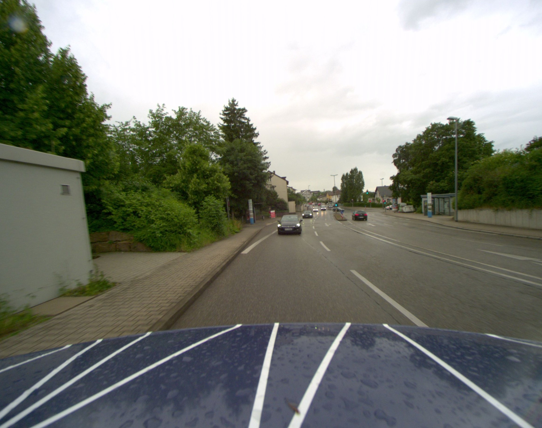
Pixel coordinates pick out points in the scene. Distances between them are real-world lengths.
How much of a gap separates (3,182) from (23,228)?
79 centimetres

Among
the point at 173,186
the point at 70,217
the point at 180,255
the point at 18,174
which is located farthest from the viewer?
the point at 173,186

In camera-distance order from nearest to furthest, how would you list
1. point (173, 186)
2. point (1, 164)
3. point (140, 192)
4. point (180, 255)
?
point (1, 164), point (180, 255), point (140, 192), point (173, 186)

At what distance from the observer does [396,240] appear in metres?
11.6

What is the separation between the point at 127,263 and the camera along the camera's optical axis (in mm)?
7222

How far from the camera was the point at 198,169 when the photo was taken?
15.3m

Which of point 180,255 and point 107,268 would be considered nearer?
point 107,268

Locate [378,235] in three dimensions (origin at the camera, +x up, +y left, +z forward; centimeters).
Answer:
(-147, -736, 1422)

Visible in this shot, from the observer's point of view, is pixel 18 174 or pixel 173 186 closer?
pixel 18 174

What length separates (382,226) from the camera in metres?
20.3

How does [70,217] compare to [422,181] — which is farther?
[422,181]

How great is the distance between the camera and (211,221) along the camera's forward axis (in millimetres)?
12326

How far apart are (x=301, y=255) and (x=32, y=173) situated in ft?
24.3

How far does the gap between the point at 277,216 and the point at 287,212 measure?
16.4ft

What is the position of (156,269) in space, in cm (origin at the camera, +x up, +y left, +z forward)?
(-170, 348, 653)

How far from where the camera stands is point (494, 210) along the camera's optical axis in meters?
16.0

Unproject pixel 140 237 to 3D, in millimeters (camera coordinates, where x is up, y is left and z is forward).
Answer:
(-944, 5157, 8525)

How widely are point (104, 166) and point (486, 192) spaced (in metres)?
25.8

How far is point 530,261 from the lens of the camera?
632cm

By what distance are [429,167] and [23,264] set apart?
55993 millimetres

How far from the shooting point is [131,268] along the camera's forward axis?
21.8 feet

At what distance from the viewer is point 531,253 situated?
737 centimetres

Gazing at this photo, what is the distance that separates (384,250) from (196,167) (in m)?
13.0
